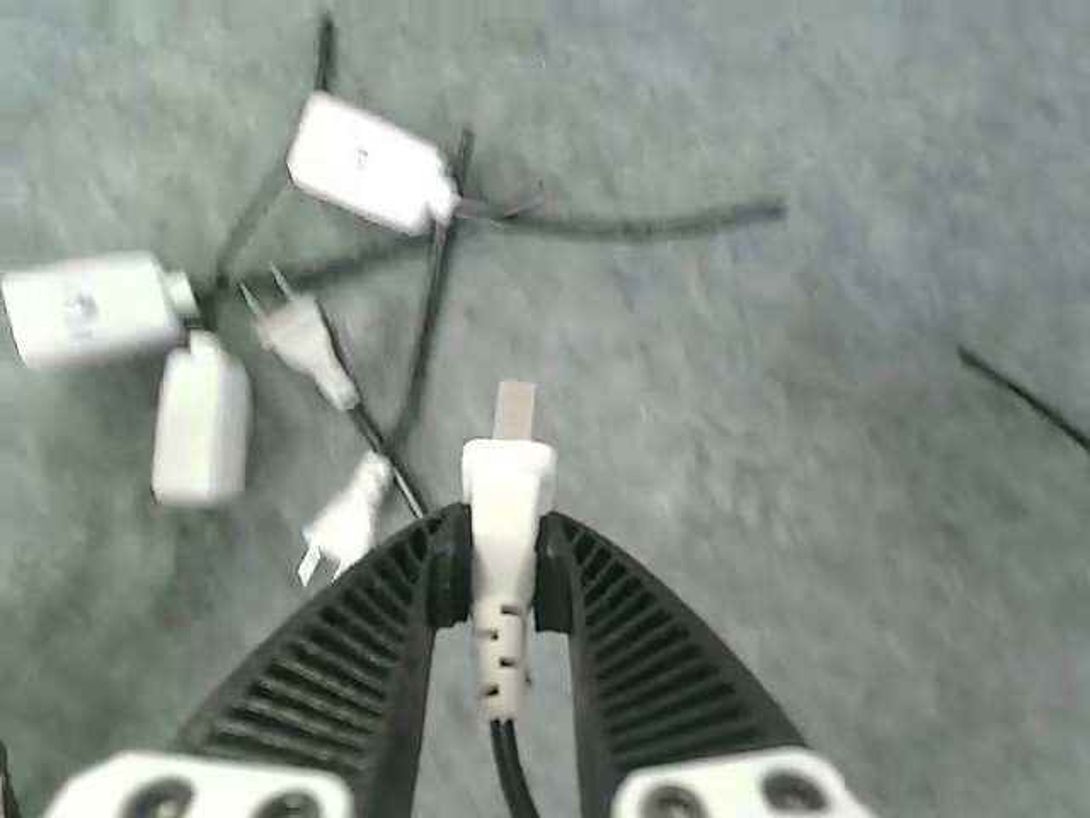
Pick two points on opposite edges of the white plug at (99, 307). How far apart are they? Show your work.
Real span: about 3.4 cm
Opposite edges: (91, 258), (109, 357)
Apparent span = sqrt((109 - 91)^2 + (357 - 258)^2) = 101 px
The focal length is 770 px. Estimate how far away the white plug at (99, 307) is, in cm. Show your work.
Depth = focal length * real span / apparent span = 770 * 3.4 / 101 = 25.9 cm
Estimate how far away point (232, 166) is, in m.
0.285
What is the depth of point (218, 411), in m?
0.259
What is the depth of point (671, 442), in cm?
29.1
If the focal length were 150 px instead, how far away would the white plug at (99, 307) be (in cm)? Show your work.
Depth = focal length * real span / apparent span = 150 * 3.4 / 101 = 5.0 cm
